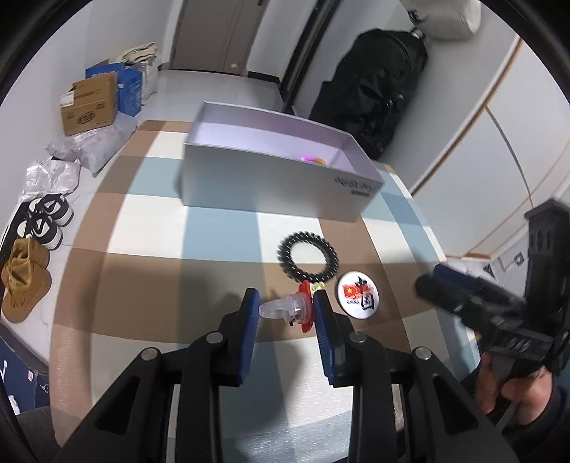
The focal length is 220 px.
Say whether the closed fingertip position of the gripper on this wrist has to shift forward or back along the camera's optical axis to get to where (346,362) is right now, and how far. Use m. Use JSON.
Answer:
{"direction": "back", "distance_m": 0.063}

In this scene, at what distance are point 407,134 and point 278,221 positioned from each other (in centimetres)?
47.4

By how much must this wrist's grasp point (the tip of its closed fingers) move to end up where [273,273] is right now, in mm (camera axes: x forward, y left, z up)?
(40, 8, 11)

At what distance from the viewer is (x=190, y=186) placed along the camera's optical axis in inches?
6.39

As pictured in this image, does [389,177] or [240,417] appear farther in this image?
[389,177]

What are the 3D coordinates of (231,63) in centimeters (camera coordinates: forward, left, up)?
(167.4, 56.2, 188.3)

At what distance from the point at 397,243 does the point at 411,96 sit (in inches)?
17.92

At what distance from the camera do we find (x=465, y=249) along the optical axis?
837 millimetres

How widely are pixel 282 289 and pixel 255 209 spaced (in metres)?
0.08

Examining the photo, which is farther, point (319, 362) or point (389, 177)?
point (389, 177)

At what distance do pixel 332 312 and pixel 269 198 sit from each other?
12.3 centimetres

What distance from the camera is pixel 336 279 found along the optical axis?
0.18 m

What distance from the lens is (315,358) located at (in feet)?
0.46

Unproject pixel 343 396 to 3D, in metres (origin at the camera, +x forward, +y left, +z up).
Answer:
(0.125, -0.042, -0.110)

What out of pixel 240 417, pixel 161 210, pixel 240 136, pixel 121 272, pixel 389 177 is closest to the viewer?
pixel 240 417

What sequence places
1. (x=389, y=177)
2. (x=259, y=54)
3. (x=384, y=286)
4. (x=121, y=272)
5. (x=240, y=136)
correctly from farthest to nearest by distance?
(x=259, y=54)
(x=389, y=177)
(x=240, y=136)
(x=384, y=286)
(x=121, y=272)

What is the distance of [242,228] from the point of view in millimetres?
186

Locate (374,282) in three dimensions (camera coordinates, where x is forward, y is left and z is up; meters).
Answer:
(0.197, -0.086, -0.038)

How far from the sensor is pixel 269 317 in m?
0.12

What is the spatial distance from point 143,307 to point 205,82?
2.09m

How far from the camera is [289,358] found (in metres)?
0.13

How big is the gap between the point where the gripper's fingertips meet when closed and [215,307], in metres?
0.05

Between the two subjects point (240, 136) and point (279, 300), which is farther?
point (240, 136)

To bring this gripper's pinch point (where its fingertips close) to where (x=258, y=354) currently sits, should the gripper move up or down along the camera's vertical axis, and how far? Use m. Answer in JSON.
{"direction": "down", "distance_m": 0.038}

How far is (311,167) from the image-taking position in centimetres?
16.8

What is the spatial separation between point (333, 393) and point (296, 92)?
110.1 cm

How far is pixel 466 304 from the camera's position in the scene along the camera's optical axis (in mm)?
99
